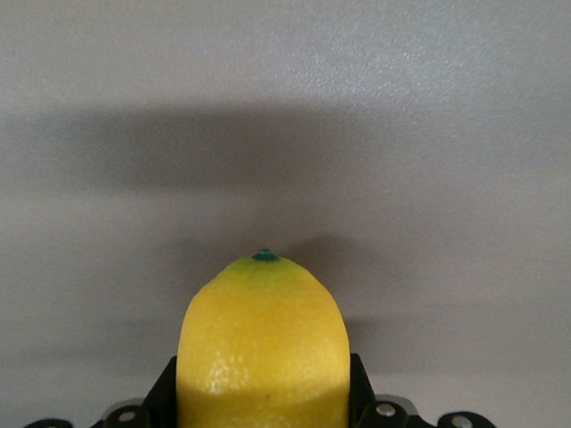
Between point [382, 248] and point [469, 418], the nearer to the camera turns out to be point [469, 418].
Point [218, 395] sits 115 mm from the camera.
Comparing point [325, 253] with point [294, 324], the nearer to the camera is point [294, 324].
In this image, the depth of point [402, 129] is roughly 149 mm.
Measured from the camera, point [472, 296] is 165 mm away.
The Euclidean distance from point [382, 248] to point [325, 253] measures 23 mm.
